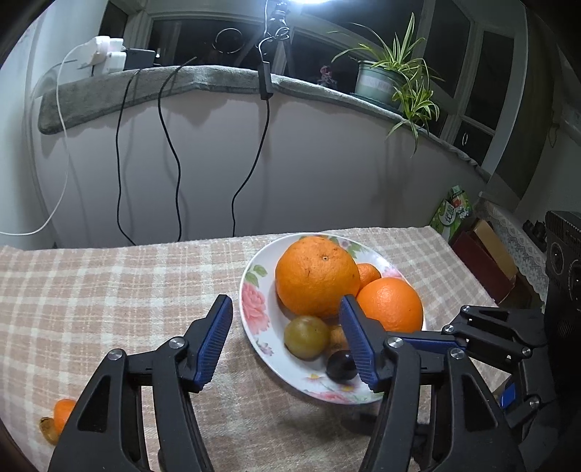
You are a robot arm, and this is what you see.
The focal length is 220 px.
- What's the distance from my viewpoint to the spot at (411, 334)? Answer in cm.
- Roughly 12 cm
- how far behind the spot at (356, 281), depth-wise, is the spot at (430, 312)? Answer in cm.
- Roughly 6 cm
- Work out how much farther the spot at (250, 166) lies from the camera than the spot at (155, 110) does. Answer in cm.
- Roughly 13 cm
- Looking at this photo, would you say the spot at (304, 97) is nearer to the camera than the spot at (268, 77)? Write 1 for yes and 0 for no.
- 0
- Find the distance between the spot at (356, 281) and the spot at (155, 110). Answer in cm.
- Roughly 37 cm
